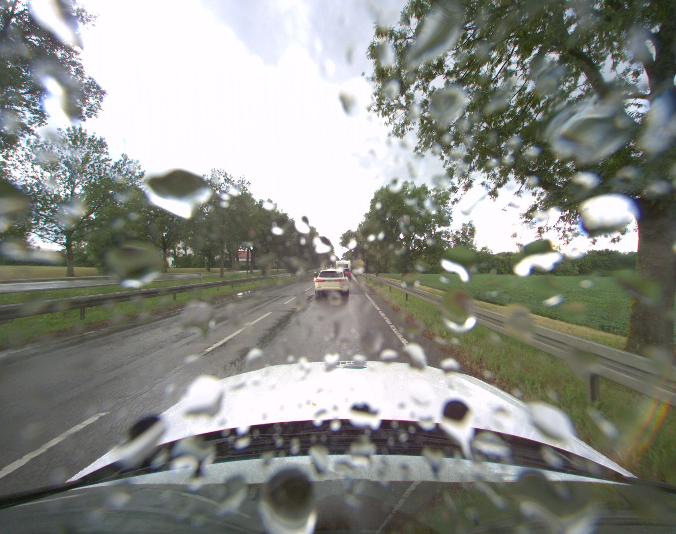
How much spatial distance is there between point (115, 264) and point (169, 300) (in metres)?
25.9

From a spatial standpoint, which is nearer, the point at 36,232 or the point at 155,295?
the point at 155,295

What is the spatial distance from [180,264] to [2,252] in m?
38.7

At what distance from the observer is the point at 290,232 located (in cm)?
5130

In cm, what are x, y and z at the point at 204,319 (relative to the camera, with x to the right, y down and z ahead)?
(-410, 158, 752)

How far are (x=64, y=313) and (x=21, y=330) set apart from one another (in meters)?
2.29

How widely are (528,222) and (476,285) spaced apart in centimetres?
2874

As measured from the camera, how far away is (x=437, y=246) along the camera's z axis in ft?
62.6

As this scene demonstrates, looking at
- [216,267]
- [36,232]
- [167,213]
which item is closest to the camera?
[36,232]

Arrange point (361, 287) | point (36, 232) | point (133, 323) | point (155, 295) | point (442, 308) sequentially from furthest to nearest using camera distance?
point (36, 232) → point (361, 287) → point (155, 295) → point (133, 323) → point (442, 308)

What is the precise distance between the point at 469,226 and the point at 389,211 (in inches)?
296

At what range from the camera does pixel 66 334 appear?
19.8 feet

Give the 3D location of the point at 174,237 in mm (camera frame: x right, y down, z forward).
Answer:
(-21884, -3576, 32822)

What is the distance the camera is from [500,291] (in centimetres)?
2684

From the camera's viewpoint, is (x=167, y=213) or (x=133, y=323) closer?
(x=133, y=323)

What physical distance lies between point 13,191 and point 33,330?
87.8 ft

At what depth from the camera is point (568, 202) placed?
16.5 ft

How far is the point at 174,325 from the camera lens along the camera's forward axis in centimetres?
675

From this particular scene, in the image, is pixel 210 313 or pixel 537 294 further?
pixel 537 294

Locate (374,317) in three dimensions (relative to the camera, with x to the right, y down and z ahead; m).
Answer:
(0.99, 1.56, 7.74)

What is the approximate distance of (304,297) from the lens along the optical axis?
13.0 meters

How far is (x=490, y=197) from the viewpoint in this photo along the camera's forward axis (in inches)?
356

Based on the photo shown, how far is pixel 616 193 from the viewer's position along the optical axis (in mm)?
3801
